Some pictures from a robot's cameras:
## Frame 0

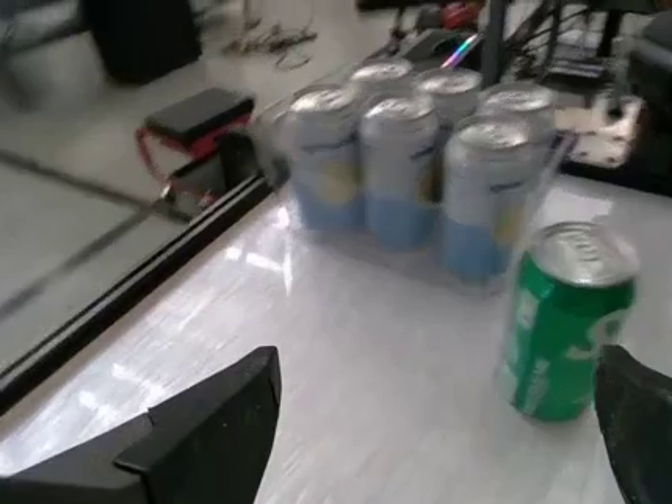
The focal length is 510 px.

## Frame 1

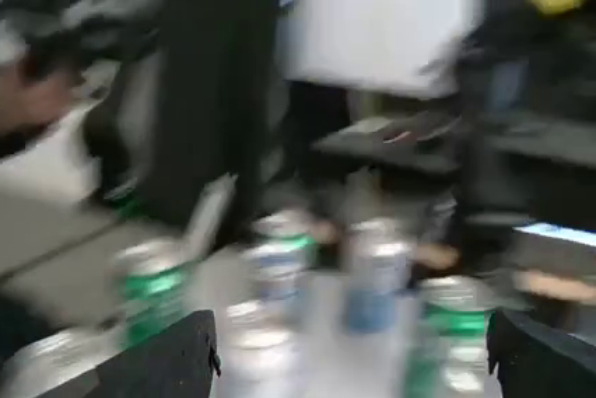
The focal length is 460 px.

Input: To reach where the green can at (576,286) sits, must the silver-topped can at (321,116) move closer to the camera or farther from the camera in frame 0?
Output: Closer
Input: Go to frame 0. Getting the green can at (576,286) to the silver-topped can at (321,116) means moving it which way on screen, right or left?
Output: Left
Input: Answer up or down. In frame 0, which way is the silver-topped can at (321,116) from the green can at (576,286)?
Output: Up
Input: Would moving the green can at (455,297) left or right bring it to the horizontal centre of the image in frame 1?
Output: Left
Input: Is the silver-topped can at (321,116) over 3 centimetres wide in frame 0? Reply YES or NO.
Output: YES
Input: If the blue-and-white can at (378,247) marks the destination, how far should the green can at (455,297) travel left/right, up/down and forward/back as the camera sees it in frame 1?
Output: Left by 5.3 centimetres, up by 4.5 centimetres, forward by 9.8 centimetres
